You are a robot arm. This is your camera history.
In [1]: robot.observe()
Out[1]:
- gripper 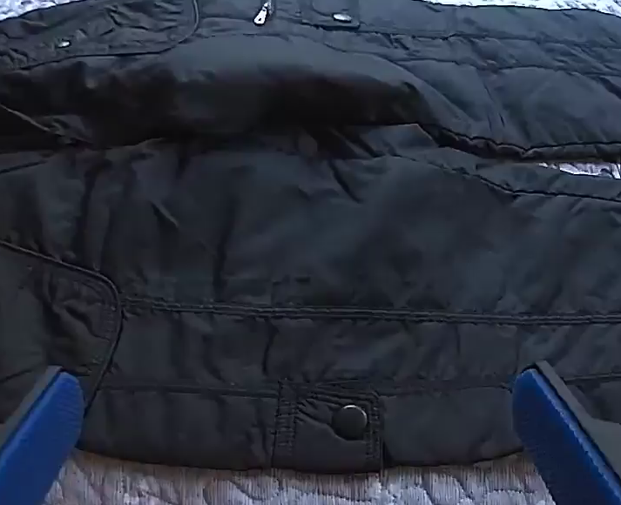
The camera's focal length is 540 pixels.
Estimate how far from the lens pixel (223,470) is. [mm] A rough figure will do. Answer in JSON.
{"result_mm": 255}

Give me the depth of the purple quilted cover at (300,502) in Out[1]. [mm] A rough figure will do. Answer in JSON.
{"result_mm": 250}

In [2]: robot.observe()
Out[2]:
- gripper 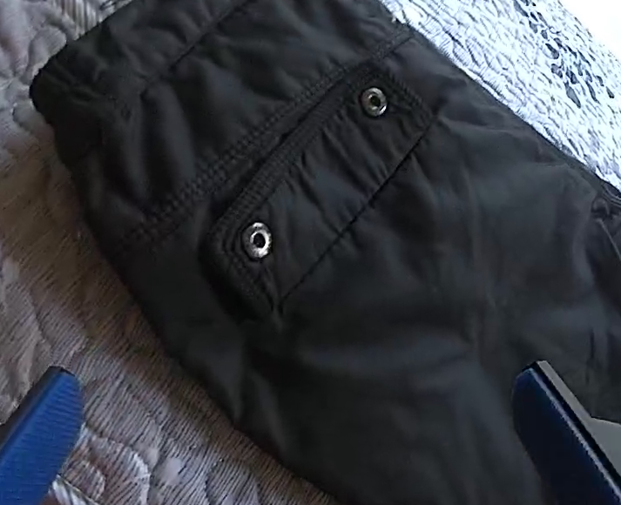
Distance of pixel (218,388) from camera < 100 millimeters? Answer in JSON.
{"result": false}

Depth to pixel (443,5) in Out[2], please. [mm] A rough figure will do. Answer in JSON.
{"result_mm": 376}

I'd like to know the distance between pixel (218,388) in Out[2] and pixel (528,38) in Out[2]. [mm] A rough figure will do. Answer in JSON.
{"result_mm": 435}

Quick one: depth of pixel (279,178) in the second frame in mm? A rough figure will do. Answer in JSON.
{"result_mm": 181}

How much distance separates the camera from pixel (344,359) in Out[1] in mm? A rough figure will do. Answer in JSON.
{"result_mm": 277}

